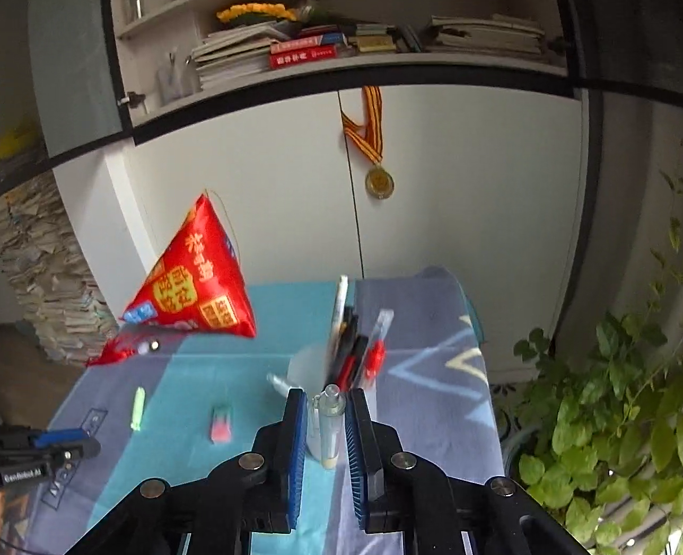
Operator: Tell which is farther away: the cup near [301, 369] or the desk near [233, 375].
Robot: The desk
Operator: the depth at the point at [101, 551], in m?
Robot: 0.034 metres
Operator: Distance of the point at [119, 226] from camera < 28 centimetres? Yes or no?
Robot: No
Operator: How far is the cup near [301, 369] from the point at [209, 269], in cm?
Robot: 22.5 centimetres
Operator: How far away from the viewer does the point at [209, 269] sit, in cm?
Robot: 41.1 centimetres
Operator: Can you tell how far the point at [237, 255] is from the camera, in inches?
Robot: 30.1 inches
